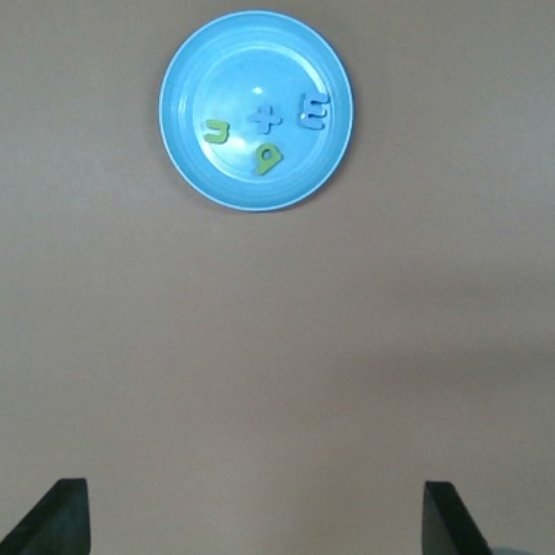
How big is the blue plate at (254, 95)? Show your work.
True size ≈ 19.8 cm
Opposite edges: (256, 10), (256, 209)
Size in the image = 209 - 10 = 199 px
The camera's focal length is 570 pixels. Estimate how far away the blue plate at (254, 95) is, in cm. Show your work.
Depth = focal length × true size / size in the image = 570 × 19.8 / 199 = 56.7 cm
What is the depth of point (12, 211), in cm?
62.0
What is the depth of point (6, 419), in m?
0.657
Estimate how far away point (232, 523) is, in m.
0.674
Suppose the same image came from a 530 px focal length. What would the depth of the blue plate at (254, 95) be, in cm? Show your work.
Depth = focal length × true size / size in the image = 530 × 19.8 / 199 = 52.7 cm
